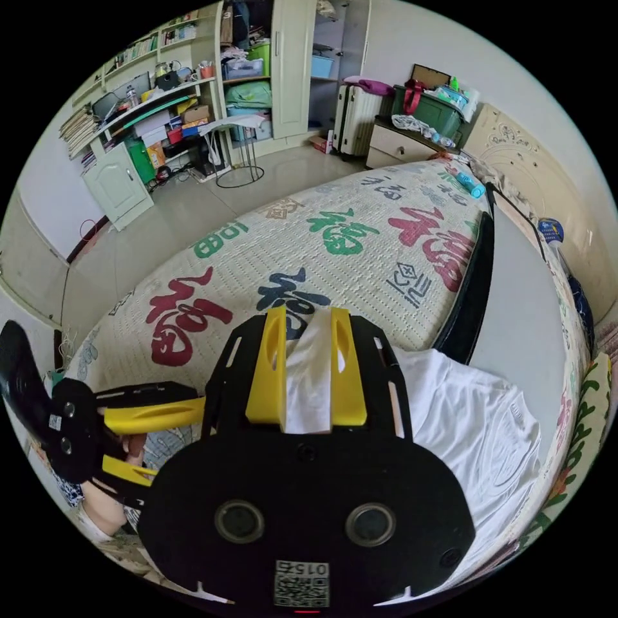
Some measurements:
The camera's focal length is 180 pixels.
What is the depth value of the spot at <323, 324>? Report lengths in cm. 25.0
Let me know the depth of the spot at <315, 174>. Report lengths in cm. 170.4
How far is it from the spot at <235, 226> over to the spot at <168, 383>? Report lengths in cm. 33.4
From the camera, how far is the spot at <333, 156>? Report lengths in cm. 199.7
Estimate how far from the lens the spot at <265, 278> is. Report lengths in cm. 29.6
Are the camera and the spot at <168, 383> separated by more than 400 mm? Nope.
